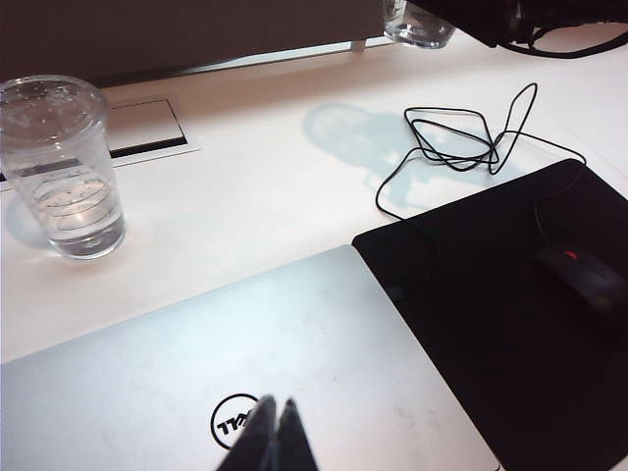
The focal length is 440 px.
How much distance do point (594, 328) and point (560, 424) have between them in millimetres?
115

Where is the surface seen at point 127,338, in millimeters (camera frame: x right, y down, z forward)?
(-158, 82, 361)

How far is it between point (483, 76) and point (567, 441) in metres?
0.569

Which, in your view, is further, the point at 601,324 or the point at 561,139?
the point at 561,139

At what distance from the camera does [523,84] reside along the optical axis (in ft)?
2.387

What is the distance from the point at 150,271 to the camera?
425mm

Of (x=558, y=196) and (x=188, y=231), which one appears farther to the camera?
(x=558, y=196)

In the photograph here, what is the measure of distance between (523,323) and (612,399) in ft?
0.308

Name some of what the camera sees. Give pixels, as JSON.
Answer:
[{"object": "looped cable", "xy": [461, 147]}]

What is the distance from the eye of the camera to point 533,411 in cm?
37.6

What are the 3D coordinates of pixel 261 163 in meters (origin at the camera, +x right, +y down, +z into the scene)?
(-0.074, -0.089, 0.539)

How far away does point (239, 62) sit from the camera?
0.672 meters

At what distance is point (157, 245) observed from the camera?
44.6 cm

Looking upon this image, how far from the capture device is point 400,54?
745 millimetres

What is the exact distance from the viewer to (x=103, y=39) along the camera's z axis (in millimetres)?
541

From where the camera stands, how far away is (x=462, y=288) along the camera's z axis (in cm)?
44.8

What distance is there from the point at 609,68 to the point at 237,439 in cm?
87.3

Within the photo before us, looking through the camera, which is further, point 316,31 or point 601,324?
point 316,31
